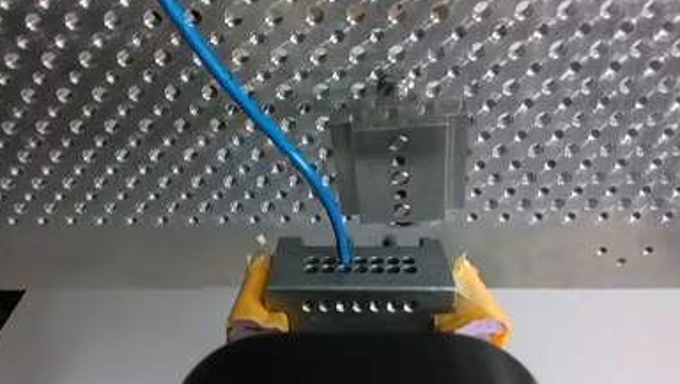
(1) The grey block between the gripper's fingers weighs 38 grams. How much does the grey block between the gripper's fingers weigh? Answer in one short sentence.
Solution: The grey block weighs 38 grams.
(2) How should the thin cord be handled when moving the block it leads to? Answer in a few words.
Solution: Gently, without pulling or kinking it
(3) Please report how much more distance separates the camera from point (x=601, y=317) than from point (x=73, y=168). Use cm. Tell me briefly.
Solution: Around 13.6 centimeters deeper.
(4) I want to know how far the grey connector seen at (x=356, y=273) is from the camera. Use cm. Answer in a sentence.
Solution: The camera is 13.0 centimeters from the grey connector seen at (x=356, y=273).
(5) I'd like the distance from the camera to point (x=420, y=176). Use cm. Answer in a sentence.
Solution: I'd say 18.0 centimeters.
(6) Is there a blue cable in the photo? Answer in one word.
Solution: Yes
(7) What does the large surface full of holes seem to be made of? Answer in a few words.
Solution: Shiny metal
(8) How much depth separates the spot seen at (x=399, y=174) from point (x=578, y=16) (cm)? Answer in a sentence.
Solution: Point (x=578, y=16) is farther by 7.6 centimeters.
